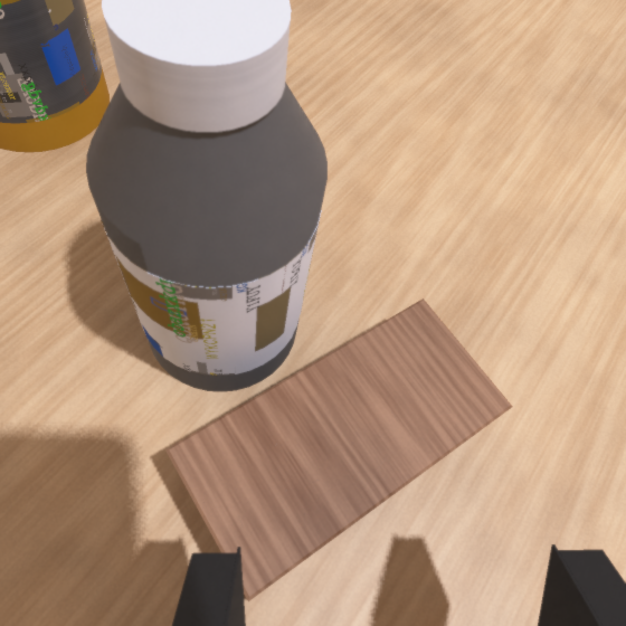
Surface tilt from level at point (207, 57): 0 deg
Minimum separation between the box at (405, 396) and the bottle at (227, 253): 1.0 cm
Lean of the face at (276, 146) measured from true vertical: 30 deg
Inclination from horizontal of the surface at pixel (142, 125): 60 deg
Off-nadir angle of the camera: 29 deg
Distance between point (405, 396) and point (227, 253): 7.5 cm
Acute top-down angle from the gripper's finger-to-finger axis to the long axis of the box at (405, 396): 34 deg
